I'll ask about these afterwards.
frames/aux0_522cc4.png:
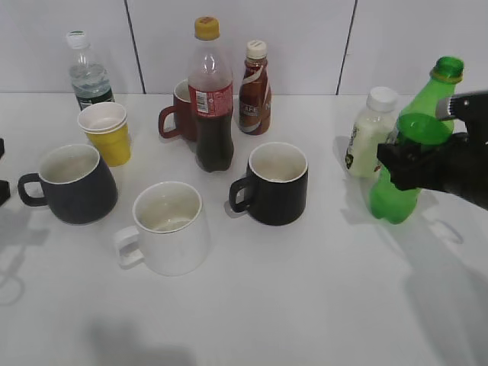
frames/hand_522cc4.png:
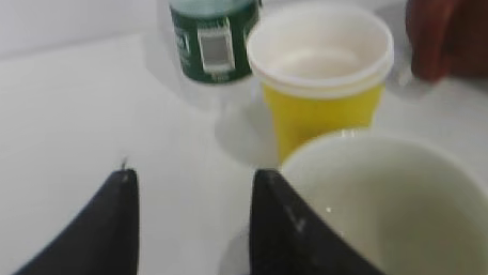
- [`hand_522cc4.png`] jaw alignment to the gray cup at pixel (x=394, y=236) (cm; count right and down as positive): (8.8, 7.1)
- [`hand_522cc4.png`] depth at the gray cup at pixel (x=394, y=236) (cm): 22.5
